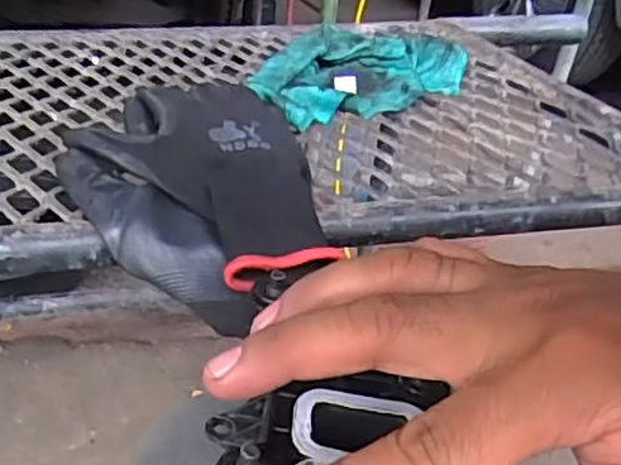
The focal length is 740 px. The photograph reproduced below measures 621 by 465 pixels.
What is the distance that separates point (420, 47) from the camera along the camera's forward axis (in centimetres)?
64.4

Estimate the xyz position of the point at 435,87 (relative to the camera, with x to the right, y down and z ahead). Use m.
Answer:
(0.099, -0.117, 0.632)

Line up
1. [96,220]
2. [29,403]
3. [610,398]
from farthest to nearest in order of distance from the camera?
[29,403]
[96,220]
[610,398]

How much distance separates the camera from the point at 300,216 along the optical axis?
41.1cm

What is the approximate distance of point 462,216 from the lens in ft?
1.54

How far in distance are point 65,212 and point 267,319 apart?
0.21 meters

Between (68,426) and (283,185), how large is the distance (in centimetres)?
62.6

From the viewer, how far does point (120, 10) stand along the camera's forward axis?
4.833 ft

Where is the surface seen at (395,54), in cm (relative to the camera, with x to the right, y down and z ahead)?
(6.6, -14.5, 63.3)

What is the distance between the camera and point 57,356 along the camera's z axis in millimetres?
1014

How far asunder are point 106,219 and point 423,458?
25.3 cm

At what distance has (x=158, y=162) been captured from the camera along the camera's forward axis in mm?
413

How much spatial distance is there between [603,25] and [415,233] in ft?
5.04

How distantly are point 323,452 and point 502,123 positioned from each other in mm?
399

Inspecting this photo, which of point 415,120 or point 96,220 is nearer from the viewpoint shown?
point 96,220

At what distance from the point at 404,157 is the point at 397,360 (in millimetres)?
324

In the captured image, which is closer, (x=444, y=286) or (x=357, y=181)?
(x=444, y=286)

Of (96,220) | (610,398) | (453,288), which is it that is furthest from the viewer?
(96,220)

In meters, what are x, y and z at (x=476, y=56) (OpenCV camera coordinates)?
(0.144, -0.157, 0.697)

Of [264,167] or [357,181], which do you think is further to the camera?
[357,181]

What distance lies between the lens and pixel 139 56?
665mm

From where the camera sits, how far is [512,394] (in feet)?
0.64

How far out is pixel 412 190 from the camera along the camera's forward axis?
0.48 meters
